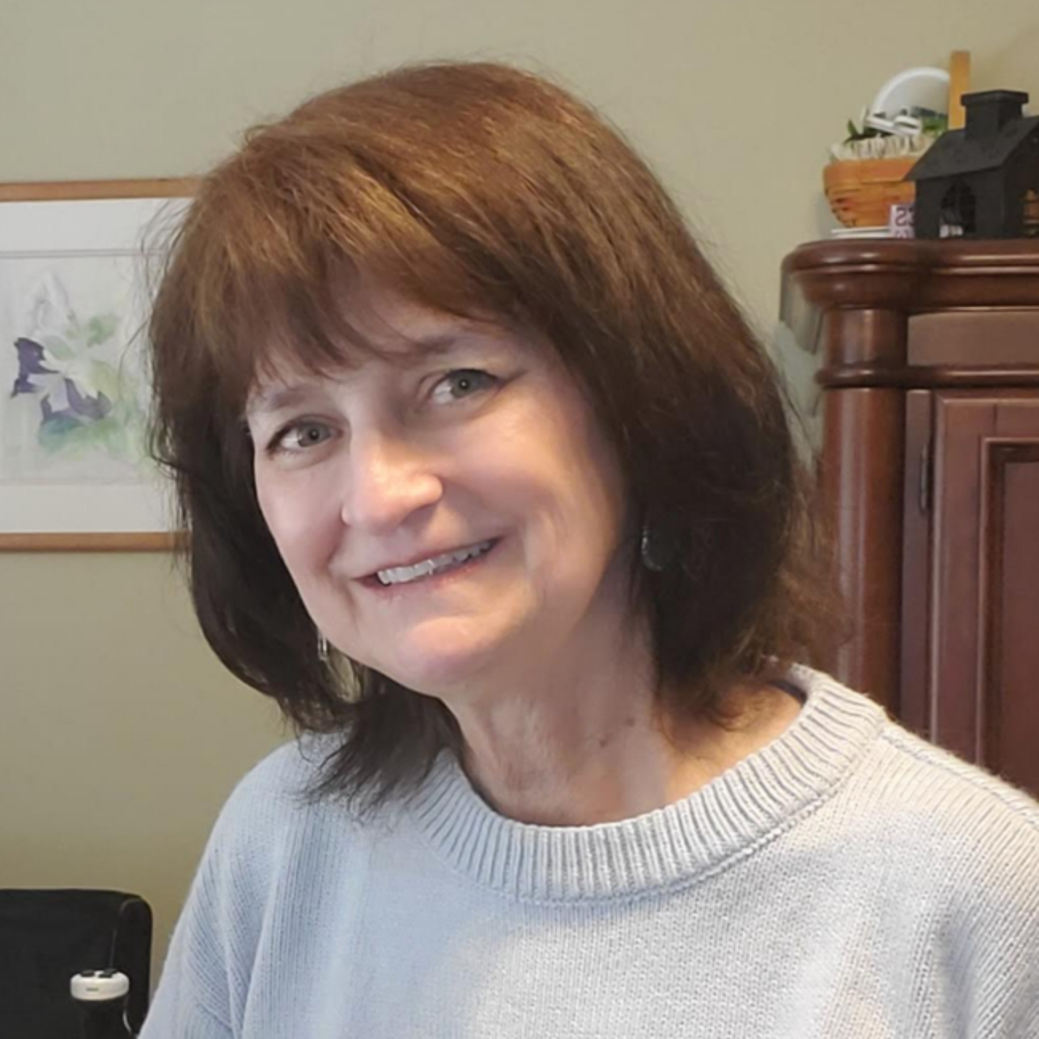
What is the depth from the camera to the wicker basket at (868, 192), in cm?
184.1
